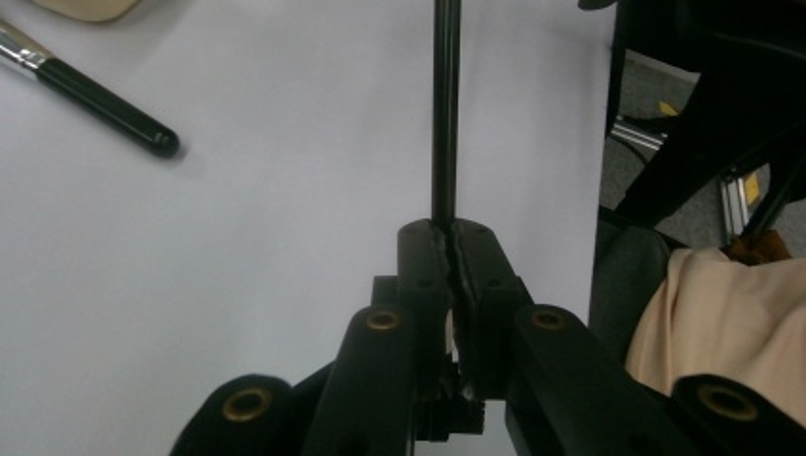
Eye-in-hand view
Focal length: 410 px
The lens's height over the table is 8.1 inches.
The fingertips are 4.1 inches off the table.
